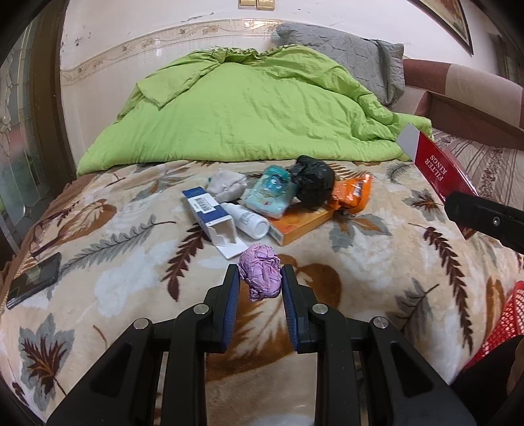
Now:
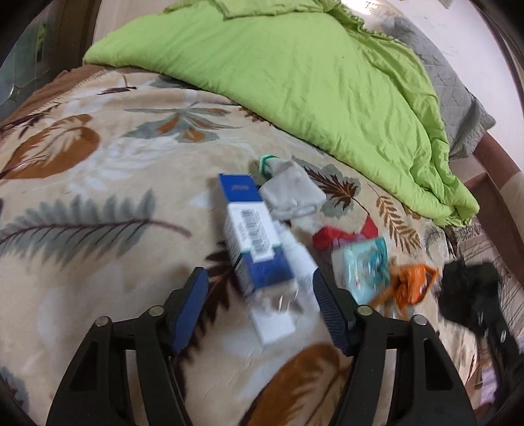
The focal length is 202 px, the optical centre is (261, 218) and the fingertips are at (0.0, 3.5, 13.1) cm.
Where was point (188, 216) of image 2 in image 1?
[173, 216]
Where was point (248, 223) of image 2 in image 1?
[198, 202]
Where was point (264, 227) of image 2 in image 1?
[208, 201]
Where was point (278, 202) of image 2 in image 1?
[216, 190]
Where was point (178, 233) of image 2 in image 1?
[169, 223]
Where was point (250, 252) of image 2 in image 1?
[201, 211]
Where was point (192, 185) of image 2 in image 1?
[172, 203]
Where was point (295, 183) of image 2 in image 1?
[220, 176]
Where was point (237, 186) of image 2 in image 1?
[193, 192]
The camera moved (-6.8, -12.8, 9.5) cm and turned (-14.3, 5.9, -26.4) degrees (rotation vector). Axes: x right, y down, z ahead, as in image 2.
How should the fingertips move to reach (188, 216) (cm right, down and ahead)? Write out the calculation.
Match in image 1: (173, 216)
Lens distortion: small
Without the rotation = (173, 216) rotated by (14.3, -5.9, 26.4) degrees = (165, 115)
Parallax in y = 115 - 216 = -101 px
Pixels from centre = 115 - 218 = -103 px
Depth = (focal length × move down - pixels from centre × move ahead) / parallax = (202 × (-12.8) - (-103) × 9.5) / (-101) = (-2585.6 - (-978.5)) / (-101) = -1607.1 / (-101) = 15.9 cm
Right of the camera ≈ -6.0 cm
Down from the camera ≈ -0.1 cm
Offset = (right, down, depth) - fingertips = (-6.0, -0.1, 15.9) - (0.0, 3.5, 13.1) = (-6.0, -3.6, 2.8) cm
Between the fingers? no
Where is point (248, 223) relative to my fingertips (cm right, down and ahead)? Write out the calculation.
Match in image 1: (198, 202)
Lens distortion: small
Without the rotation = (198, 202) rotated by (14.3, -5.9, 26.4) degrees = (197, 114)
Parallax in y = 114 - 223 = -109 px
Pixels from centre = 114 - 218 = -104 px
Depth = (focal length × move down - pixels from centre × move ahead) / parallax = (202 × (-12.8) - (-104) × 9.5) / (-109) = (-2585.6 - (-988)) / (-109) = -1597.6 / (-109) = 14.7 cm
Right of the camera = (x - centre x) × depth / focal length = (248 - 261) × 14.7 / 202 = -0.9 cm
Down from the camera = (y - centre y) × depth / focal length = (223 - 218) × 14.7 / 202 = 0.4 cm
Offset = (right, down, depth) - fingertips = (-0.9, 0.4, 14.7) - (0.0, 3.5, 13.1) = (-0.9, -3.1, 1.6) cm
Between the fingers? no
